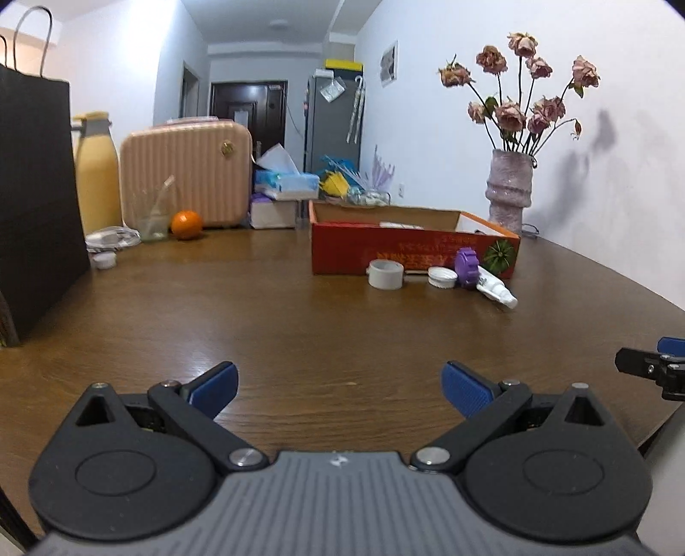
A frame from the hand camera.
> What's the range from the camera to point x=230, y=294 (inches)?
Approximately 14.3in.
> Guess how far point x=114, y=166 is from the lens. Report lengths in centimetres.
Approximately 57.0cm.
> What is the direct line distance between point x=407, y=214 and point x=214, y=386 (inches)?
Approximately 23.0in.
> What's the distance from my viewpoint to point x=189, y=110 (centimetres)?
Approximately 337.2cm.
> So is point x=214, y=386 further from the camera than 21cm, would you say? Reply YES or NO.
NO.
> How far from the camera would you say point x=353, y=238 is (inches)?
Approximately 16.3in.
